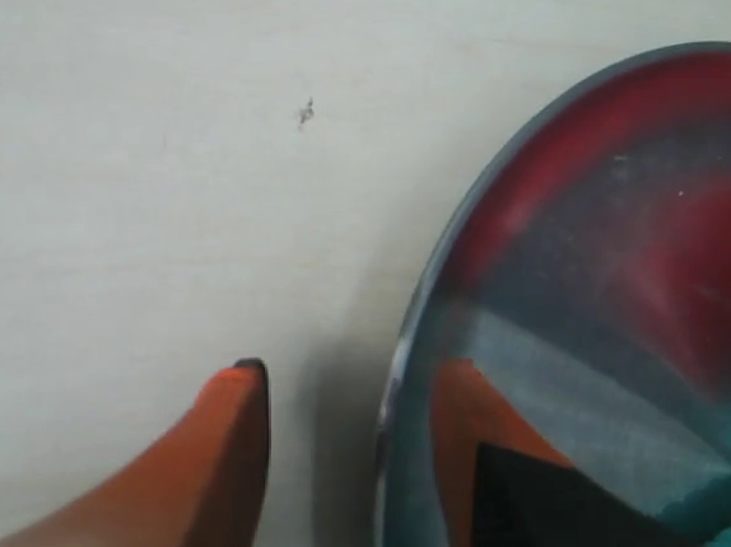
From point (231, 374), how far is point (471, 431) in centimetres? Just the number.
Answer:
4.0
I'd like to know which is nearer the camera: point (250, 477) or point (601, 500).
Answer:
point (601, 500)
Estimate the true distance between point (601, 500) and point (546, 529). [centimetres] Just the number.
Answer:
1.1
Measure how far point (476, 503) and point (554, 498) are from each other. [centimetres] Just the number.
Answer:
1.8
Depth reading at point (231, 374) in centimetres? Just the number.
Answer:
10.6
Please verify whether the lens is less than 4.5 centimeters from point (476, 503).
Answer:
no
